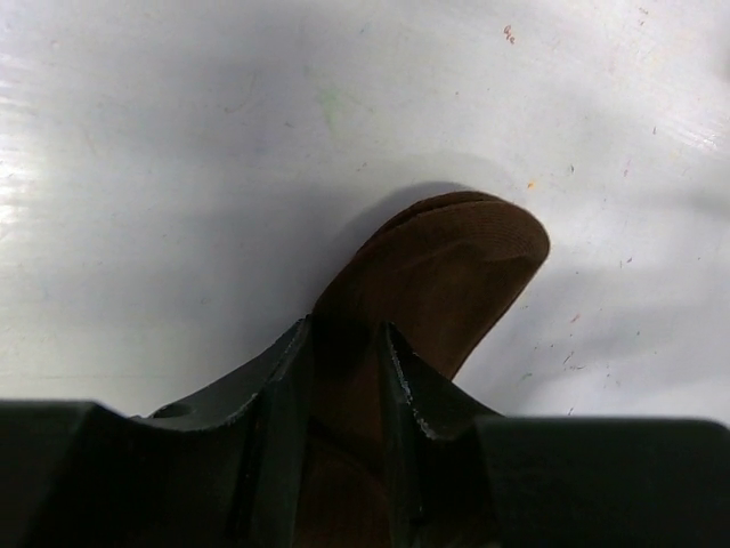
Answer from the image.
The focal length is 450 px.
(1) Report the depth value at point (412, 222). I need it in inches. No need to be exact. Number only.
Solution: 6
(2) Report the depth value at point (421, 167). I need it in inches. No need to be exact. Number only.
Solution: 6
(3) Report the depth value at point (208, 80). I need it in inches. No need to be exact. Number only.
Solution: 4
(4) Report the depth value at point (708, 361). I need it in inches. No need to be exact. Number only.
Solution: 14
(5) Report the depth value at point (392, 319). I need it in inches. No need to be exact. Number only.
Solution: 6
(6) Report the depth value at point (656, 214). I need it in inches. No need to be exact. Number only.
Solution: 9
